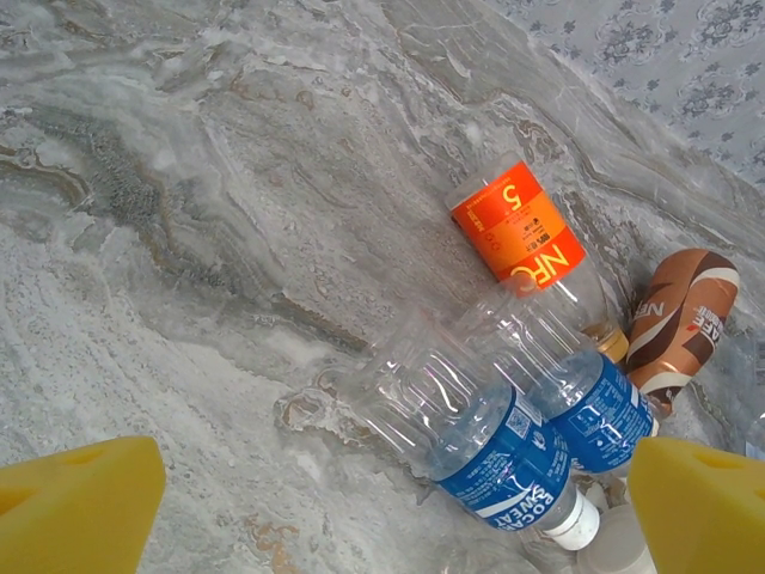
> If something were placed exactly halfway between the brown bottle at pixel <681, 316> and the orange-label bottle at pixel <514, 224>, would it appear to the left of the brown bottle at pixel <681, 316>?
yes
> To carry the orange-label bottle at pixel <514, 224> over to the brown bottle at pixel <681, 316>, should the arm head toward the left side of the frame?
no
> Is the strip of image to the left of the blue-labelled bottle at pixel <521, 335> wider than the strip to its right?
yes
